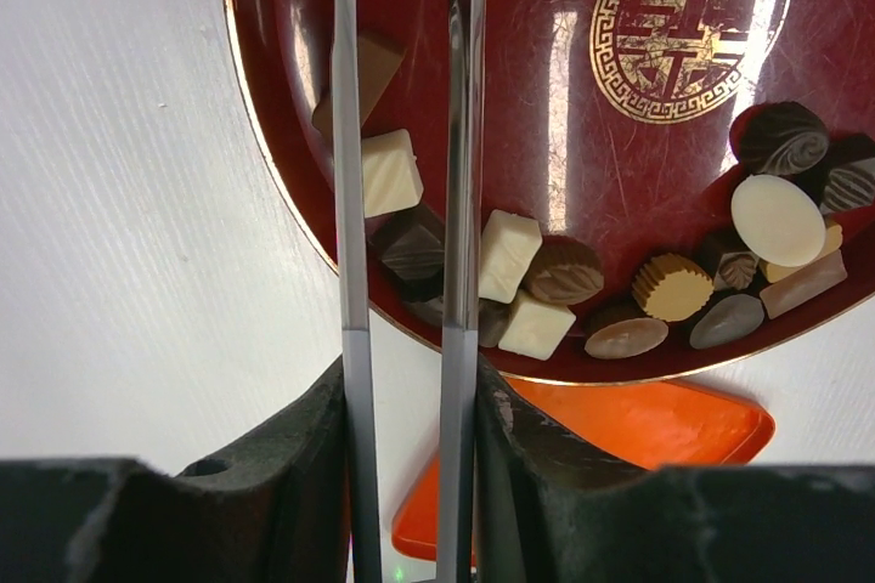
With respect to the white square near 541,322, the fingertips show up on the left side of the frame.
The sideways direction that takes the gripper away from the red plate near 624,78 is left.
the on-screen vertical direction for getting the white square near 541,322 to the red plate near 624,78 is up
